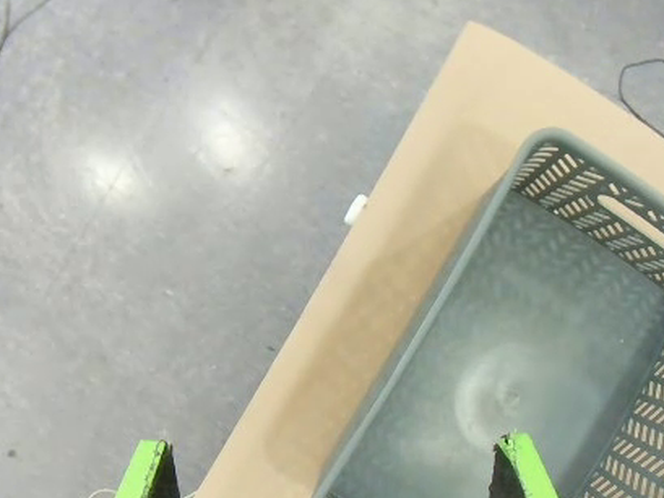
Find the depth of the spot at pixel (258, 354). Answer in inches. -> Around 50.8 inches.
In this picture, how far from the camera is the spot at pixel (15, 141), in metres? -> About 1.335 metres.
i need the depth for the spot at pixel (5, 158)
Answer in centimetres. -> 133.3 centimetres or so.
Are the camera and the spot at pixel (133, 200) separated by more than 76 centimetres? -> yes
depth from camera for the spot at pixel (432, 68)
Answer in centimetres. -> It's 132.6 centimetres away.
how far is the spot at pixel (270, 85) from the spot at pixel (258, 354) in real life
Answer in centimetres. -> That's roughly 61.8 centimetres.
